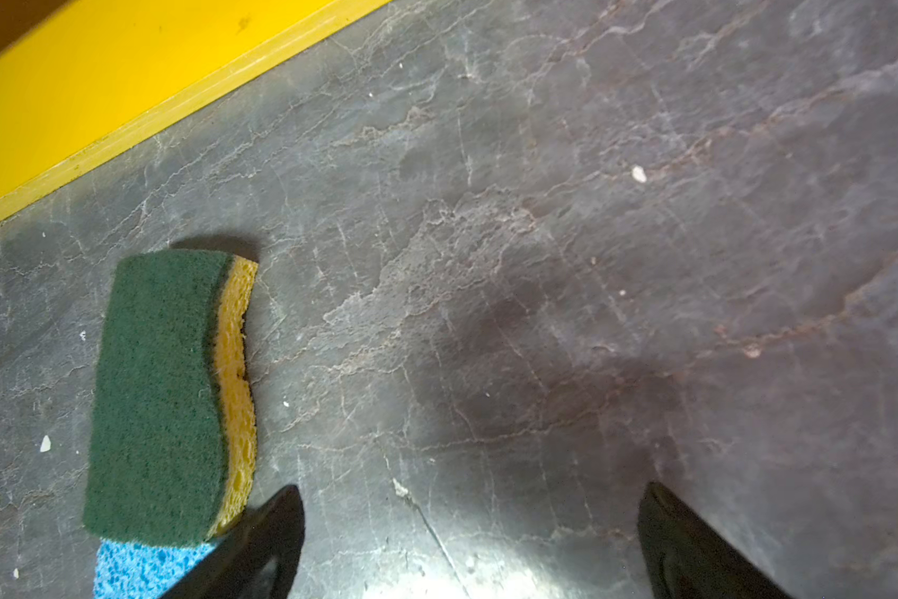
Would turning the camera to the left make the scourer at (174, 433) drift toward the edge of the frame?
Answer: no
In pixel coordinates with the origin at the top-left and y increasing downward, which has the smaller y value: the scourer or the light blue foam sponge?
Answer: the scourer
Would the scourer be cut away before the middle if you cropped the photo bit by bit from its right side?
Answer: no
